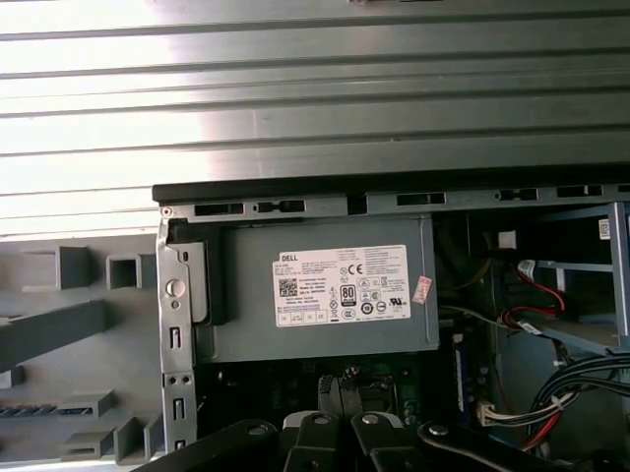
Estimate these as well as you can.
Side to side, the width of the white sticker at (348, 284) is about 4 centimetres.
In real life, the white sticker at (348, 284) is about 8 centimetres long.
